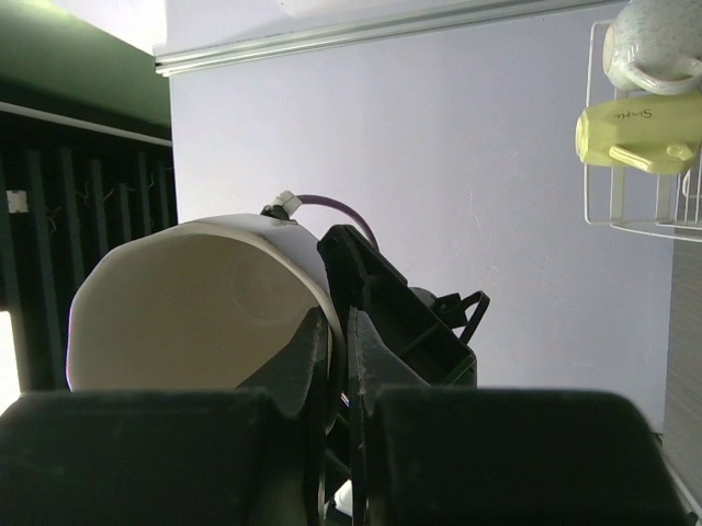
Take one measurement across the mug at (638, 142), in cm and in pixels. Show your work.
Physical size: about 8.2 cm
Edges: (638, 96), (638, 169)
Size in the image = 169 - 96 = 73 px
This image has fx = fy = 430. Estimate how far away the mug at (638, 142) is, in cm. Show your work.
Distance = focal length * physical size / size in the image = 430 * 8.2 / 73 = 48.3 cm
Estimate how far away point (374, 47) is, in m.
0.787
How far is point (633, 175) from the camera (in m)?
0.688
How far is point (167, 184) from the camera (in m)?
2.555
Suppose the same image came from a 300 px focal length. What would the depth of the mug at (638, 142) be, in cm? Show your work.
Distance = focal length * physical size / size in the image = 300 * 8.2 / 73 = 33.7 cm
